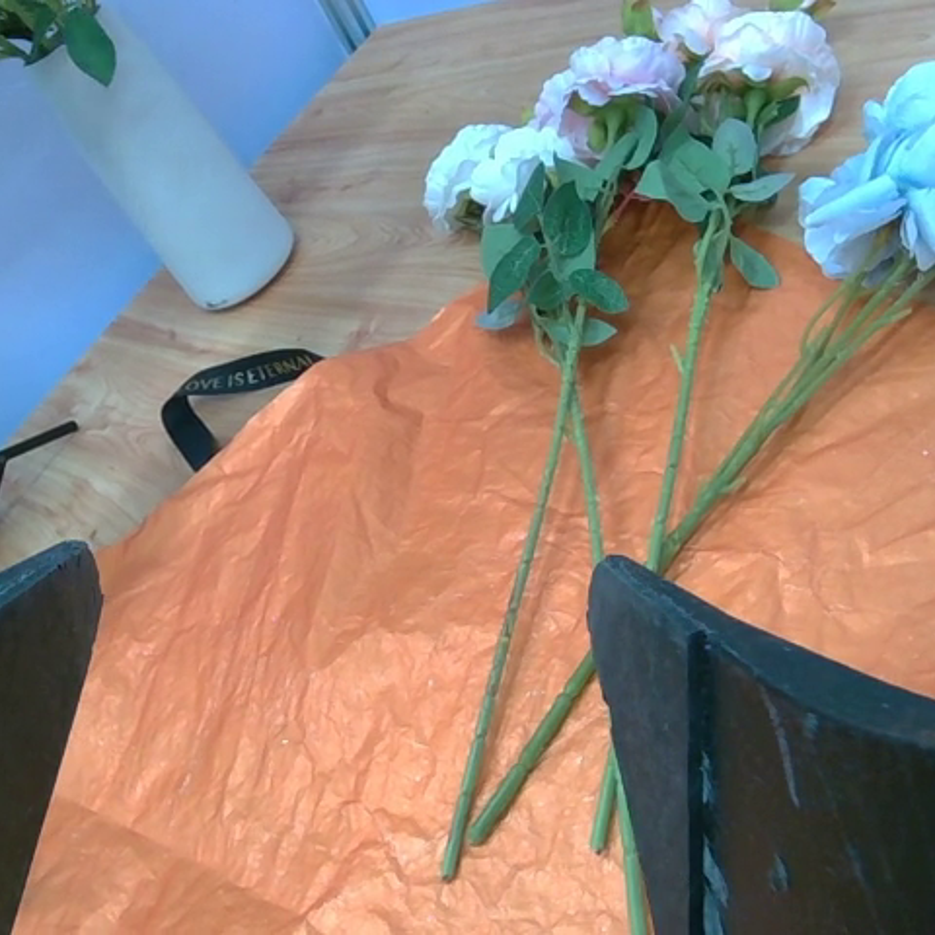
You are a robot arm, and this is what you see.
From the black strap near [269, 369], in which camera directions and by how much does the vase near [207, 219] lie? Left/right, up/down, forward/back please.
Options: left by 2.0 in; down by 4.5 in; forward by 1.8 in | right by 2.0 in; down by 4.5 in; forward by 1.8 in | left by 2.0 in; up by 4.5 in; forward by 1.8 in | right by 2.0 in; up by 4.5 in; forward by 1.8 in
Answer: left by 2.0 in; up by 4.5 in; forward by 1.8 in
is the vase less than 6.4 in across
Options: No | Yes
Answer: Yes
